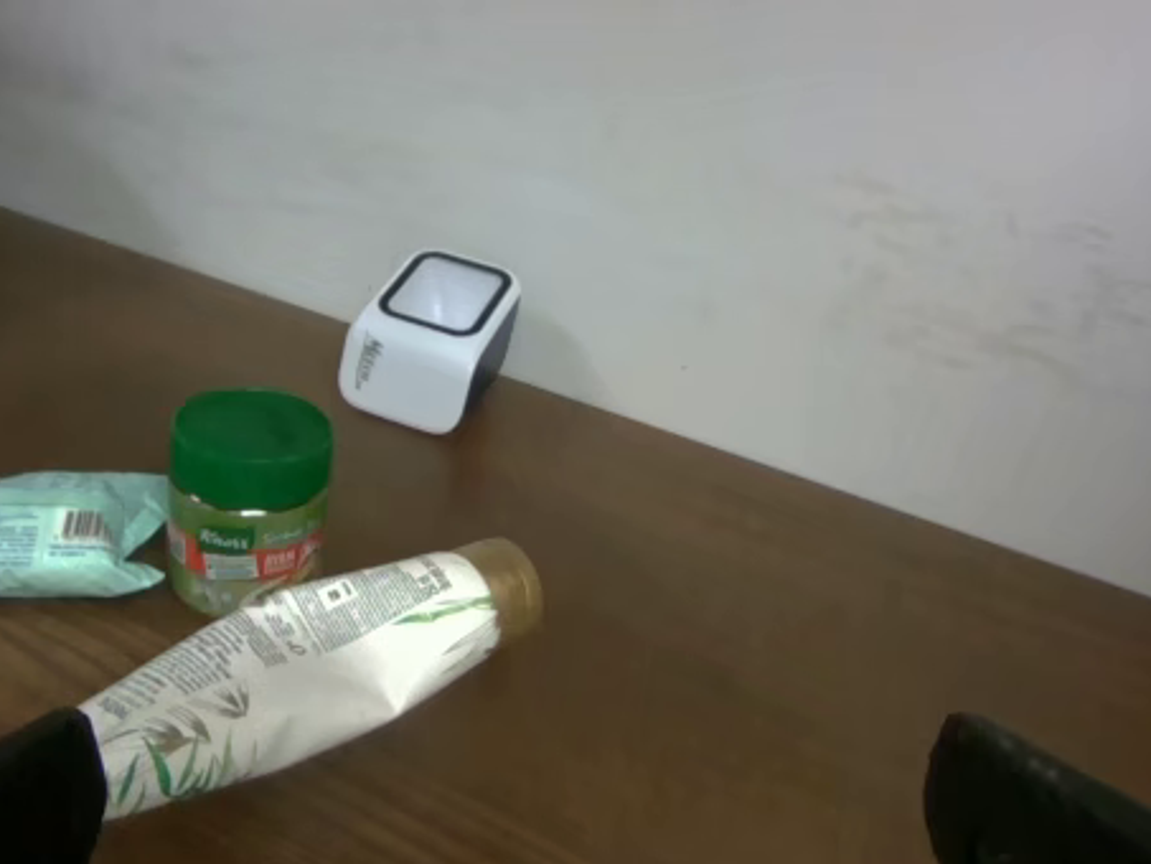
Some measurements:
If this photo were rotated a quarter turn anticlockwise, which part would the ribbed green lid end up in, bottom or top?
Bottom

Which border of the image, right or left, is nearer to the ribbed green lid?
Left

In standard image coordinates, is the x value of the tube less than half the image width?
Yes

Which way should the tube be pushed to move it toward the middle of the photo, right or left?
Right

Trimming the image from the bottom edge upward, which of the tube or the ribbed green lid stays visible longer?
The ribbed green lid

